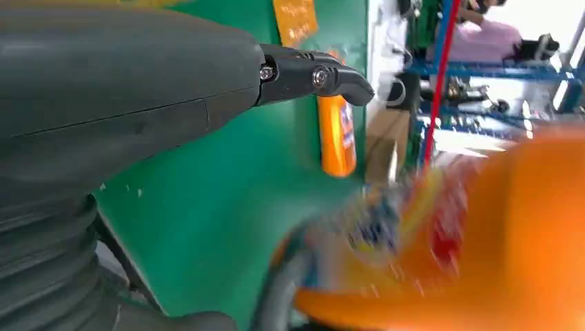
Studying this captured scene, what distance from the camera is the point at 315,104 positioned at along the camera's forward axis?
24.96 inches

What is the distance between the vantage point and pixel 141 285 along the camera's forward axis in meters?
0.339

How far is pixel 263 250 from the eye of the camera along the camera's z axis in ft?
1.817

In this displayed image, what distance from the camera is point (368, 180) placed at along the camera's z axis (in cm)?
102.0
